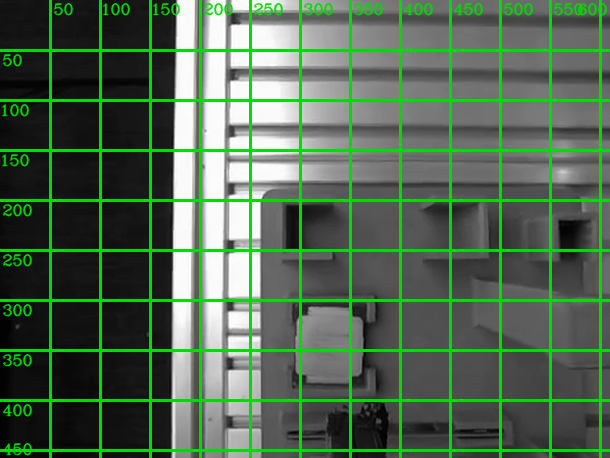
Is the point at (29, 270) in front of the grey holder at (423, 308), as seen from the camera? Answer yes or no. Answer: No
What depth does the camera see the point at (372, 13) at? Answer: Approx. 35.3 cm
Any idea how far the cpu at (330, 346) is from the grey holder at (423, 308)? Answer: Approx. 6.9 cm
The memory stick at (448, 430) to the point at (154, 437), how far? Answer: Approx. 102.8 cm
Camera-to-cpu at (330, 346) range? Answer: Approx. 32.1 cm
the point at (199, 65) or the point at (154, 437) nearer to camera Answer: The point at (199, 65)
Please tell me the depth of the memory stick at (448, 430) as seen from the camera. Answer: Approx. 31.5 cm
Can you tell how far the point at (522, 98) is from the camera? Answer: Approx. 34.7 cm
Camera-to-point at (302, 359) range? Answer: Approx. 32.1 cm
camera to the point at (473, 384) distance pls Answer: Approx. 33.3 cm
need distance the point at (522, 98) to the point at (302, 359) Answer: Approx. 23.3 cm
